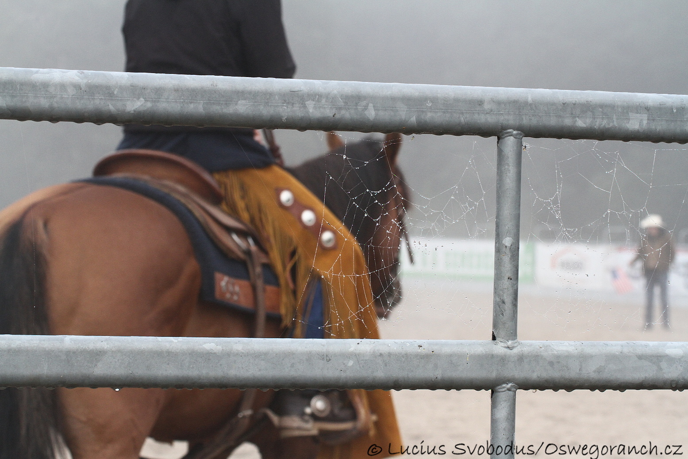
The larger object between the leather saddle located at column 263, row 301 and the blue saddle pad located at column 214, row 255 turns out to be the leather saddle.
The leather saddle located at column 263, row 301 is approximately 0.54 m in width.
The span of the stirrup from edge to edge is 0.14 m.
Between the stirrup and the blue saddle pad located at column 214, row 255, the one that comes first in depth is the blue saddle pad.
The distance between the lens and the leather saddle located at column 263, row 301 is 2.04 m.
